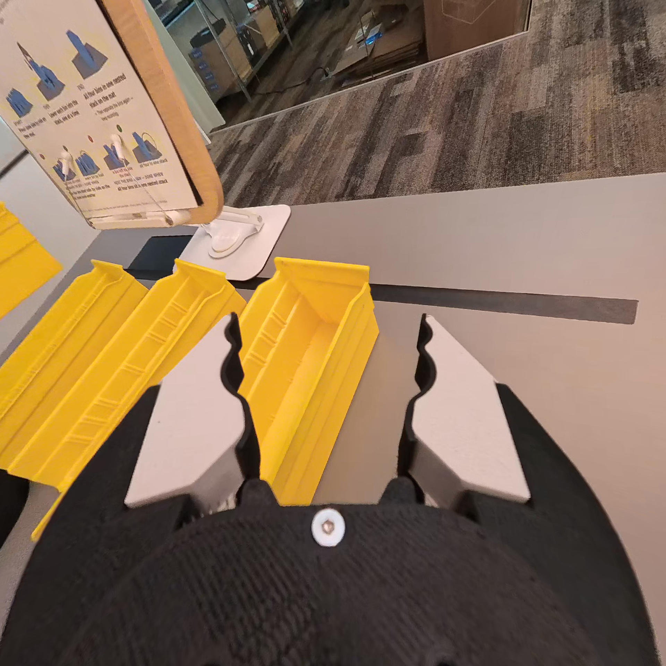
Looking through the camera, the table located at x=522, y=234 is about 30.7 centimetres away.
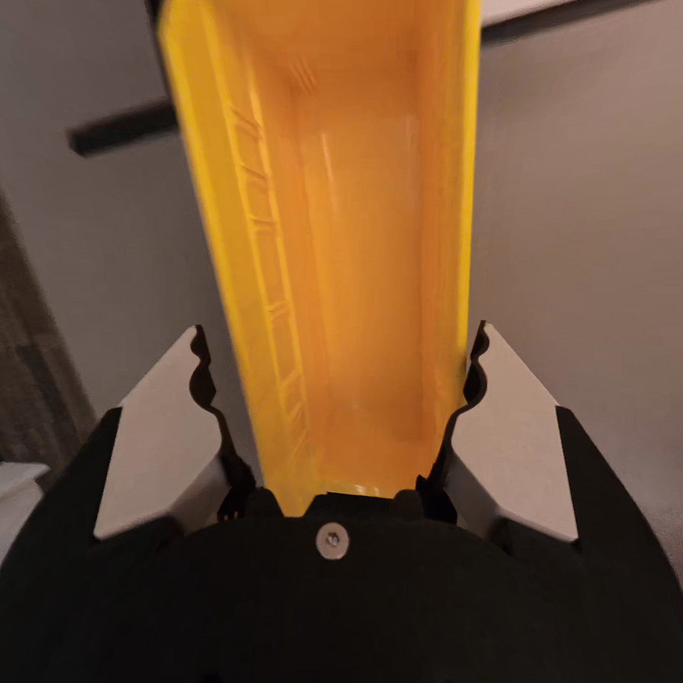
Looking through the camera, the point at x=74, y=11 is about 27.3 centimetres away.
